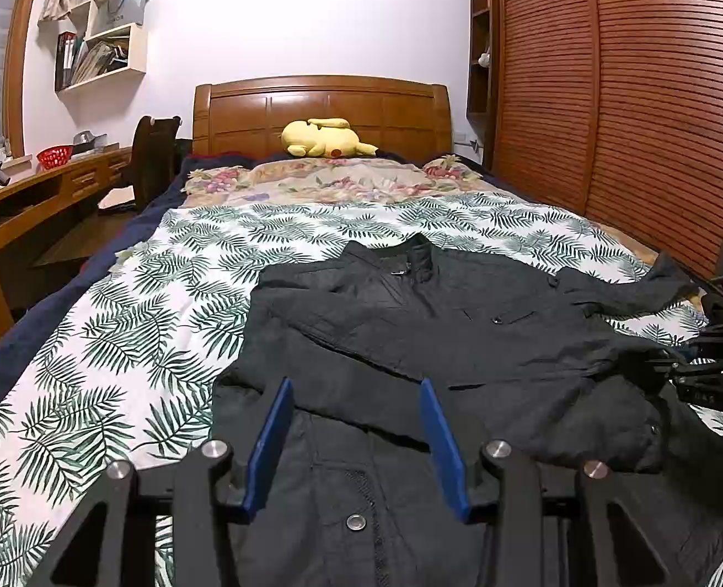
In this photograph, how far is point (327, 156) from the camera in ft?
5.081

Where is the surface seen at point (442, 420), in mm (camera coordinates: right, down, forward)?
(23, 36, 89)

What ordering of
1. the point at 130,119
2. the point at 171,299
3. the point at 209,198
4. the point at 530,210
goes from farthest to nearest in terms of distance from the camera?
the point at 130,119 → the point at 209,198 → the point at 530,210 → the point at 171,299

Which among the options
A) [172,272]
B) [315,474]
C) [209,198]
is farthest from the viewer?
[209,198]

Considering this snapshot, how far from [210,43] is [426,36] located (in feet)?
4.170

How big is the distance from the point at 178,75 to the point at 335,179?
1.212 meters

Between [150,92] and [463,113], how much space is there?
1934 mm

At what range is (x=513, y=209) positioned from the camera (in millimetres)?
911

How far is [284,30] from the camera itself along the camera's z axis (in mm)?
1460

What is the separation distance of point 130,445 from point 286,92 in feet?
6.034

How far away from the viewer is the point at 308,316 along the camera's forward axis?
404 millimetres

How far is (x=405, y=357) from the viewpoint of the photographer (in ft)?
1.184

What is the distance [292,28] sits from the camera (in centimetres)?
146.4

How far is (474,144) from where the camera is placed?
1987 millimetres

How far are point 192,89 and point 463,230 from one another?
68.01 inches

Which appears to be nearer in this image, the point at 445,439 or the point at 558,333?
the point at 445,439

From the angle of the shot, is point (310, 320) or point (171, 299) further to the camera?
point (171, 299)

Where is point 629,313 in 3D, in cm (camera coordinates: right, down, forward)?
(48.3, 3.4, 47.1)

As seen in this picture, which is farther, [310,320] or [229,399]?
[310,320]

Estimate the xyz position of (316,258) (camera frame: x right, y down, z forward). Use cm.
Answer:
(-8.6, -6.8, 64.5)

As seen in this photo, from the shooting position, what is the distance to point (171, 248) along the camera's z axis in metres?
0.675

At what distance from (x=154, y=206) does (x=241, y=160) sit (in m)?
0.612

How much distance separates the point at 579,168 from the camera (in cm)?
102.0
